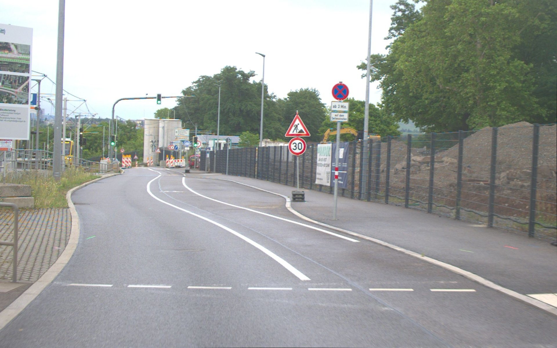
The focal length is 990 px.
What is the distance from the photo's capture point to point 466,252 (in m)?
15.4

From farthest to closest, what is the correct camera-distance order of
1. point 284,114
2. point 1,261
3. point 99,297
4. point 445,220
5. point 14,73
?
1. point 284,114
2. point 14,73
3. point 445,220
4. point 1,261
5. point 99,297

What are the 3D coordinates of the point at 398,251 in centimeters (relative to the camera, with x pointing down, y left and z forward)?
(128, -194, 1584)

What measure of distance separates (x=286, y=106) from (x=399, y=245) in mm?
16720

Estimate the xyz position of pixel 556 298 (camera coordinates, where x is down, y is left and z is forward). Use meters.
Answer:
(1.35, -2.97, 10.56)

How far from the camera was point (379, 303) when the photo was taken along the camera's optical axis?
34.3ft

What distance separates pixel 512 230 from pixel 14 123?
13486mm

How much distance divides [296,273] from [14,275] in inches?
139

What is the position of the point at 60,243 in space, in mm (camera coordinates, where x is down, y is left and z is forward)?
(1209, 3601, 16585)

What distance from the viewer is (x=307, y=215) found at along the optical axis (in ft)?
81.6

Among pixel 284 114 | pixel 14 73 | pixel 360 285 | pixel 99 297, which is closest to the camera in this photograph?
pixel 99 297

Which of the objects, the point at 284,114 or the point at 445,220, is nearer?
the point at 445,220

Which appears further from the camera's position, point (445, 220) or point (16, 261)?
point (445, 220)

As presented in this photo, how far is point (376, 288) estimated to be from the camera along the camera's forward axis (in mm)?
11424

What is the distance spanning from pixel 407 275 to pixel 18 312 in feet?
17.0

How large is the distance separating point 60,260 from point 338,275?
13.3 feet

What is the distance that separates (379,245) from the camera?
665 inches

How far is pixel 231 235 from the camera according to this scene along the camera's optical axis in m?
18.9

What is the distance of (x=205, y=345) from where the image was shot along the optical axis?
801 cm

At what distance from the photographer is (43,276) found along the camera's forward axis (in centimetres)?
1217

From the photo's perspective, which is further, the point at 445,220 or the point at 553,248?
the point at 445,220

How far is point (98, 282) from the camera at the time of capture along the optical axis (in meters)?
11.8

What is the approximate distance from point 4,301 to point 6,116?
1683 centimetres
